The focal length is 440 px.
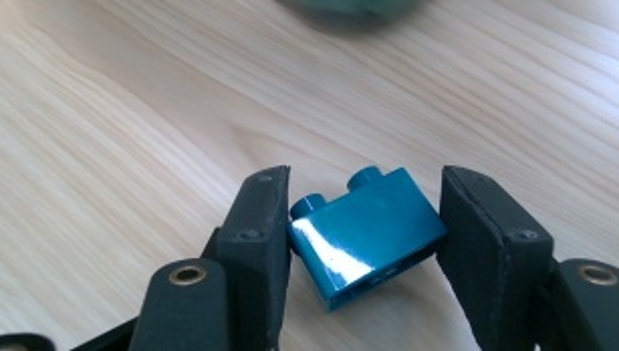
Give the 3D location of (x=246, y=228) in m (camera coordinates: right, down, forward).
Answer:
(-0.010, 0.009, 0.075)

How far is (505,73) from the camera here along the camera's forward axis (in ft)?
0.471

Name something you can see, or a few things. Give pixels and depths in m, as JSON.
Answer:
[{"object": "glossy teal-blue brick", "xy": [363, 237], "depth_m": 0.089}]

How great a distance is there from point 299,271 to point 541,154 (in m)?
0.080

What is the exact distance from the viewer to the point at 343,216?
0.301 ft

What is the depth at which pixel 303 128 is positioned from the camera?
139 mm

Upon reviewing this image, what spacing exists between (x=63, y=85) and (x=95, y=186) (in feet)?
0.145

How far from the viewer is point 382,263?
87mm

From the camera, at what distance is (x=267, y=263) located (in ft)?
0.236

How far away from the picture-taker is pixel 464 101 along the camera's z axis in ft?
0.458

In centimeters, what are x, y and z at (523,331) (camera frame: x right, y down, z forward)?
(3.6, 2.6, 7.2)

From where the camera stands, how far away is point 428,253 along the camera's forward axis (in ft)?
0.300

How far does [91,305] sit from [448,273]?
93 millimetres

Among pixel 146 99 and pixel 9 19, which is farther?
pixel 9 19

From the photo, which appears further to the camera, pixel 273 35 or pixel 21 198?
pixel 273 35

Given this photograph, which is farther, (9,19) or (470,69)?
(9,19)

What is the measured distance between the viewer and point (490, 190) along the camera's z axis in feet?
0.273

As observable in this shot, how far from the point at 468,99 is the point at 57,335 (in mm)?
137
